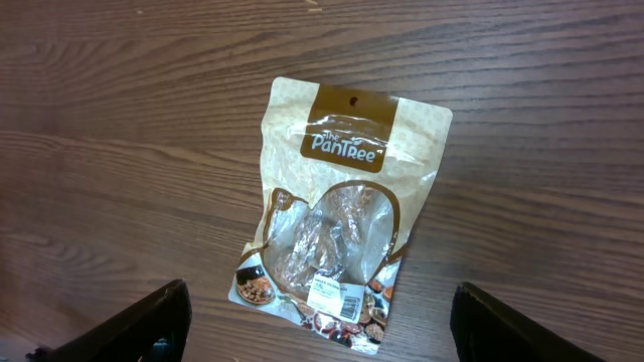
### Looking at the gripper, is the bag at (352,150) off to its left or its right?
right

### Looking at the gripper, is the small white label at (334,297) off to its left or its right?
right

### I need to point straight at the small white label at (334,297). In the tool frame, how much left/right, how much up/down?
right 1.3 cm, then down 14.6 cm

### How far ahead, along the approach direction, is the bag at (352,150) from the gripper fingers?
18.6 cm

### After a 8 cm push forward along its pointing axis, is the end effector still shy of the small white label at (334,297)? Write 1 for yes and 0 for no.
1

